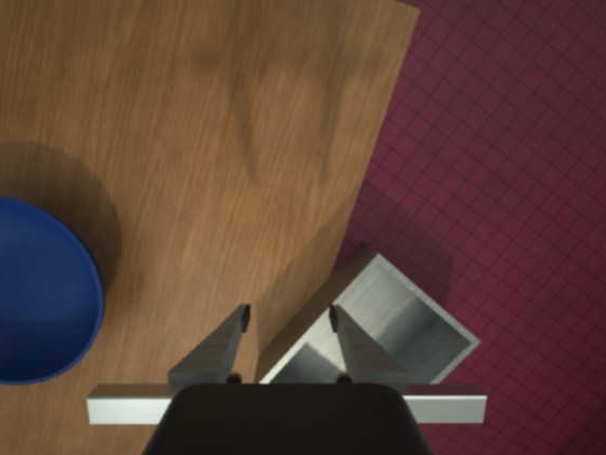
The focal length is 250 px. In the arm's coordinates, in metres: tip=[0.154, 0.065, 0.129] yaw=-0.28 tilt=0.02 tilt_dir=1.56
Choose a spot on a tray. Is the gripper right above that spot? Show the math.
Tray: at (378, 316)
Where the gripper would land: (290, 275)
Offset right in the picture: about 0.071 m
Offset up in the picture: about -0.033 m
Picture right, in the arm's axes = (cos(yaw), sin(yaw)) = (cos(-0.28), sin(-0.28)) = (0.961, -0.276)
Picture up, in the arm's axes = (-sin(yaw), cos(yaw)) = (0.276, 0.961)
Move = offset right * picture right + offset up * picture up = 0.071 * (0.961, -0.276) + (-0.033) * (0.276, 0.961) = (0.059, -0.051) m
New position = tip + move = (0.154, 0.065) + (0.059, -0.051) = (0.213, 0.014) m
Distance to move = sqrt(0.059^2 + (-0.051)^2) = 0.078 m
Lined up (within 0.02 m)? 0.078 >= 0.02, so no
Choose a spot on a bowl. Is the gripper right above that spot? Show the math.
Bowl: at (20, 291)
Where the gripper would land: (290, 275)
Offset right in the picture: about -0.209 m
Offset up in the picture: about -0.013 m
Picture right, in the arm's axes = (cos(yaw), sin(yaw)) = (cos(-0.28), sin(-0.28)) = (0.961, -0.276)
Picture up, in the arm's axes = (-sin(yaw), cos(yaw)) = (0.276, 0.961)
Move = offset right * picture right + offset up * picture up = -0.209 * (0.961, -0.276) + (-0.013) * (0.276, 0.961) = (-0.204, 0.045) m
New position = tip + move = (0.154, 0.065) + (-0.204, 0.045) = (-0.050, 0.110) m
Distance to move = sqrt((-0.204)^2 + 0.045^2) = 0.209 m
Lined up (within 0.02 m)? 0.209 >= 0.02, so no
